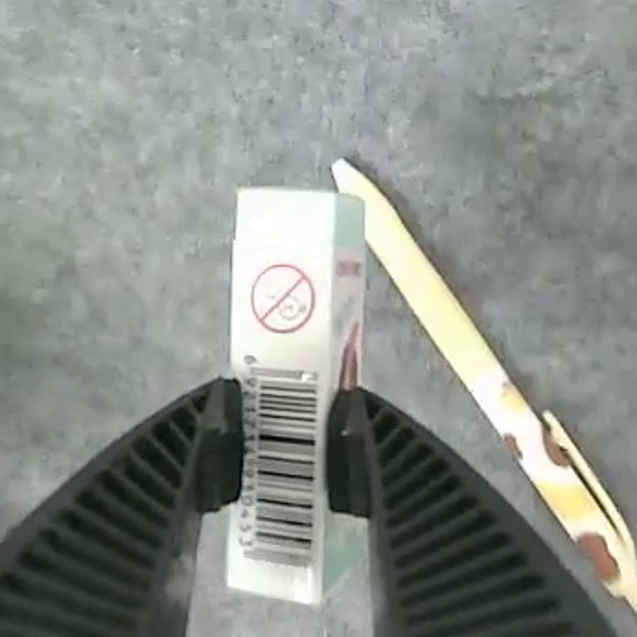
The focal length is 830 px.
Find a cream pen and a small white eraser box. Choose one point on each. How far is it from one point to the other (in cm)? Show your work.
Cream pen: at (488, 387), depth ≈ 21.6 cm
Small white eraser box: at (288, 367), depth ≈ 13.2 cm
Gap in the image plane ≈ 4.9 cm
Depth gap = 21.6 − 13.2 = 8.4 cm
Total distance = √(gap in the image plane² + depth gap²) = √(4.9² + 8.4²) = 9.7 cm
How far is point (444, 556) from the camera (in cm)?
9.4
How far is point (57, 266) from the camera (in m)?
0.22
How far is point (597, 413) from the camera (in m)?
0.23
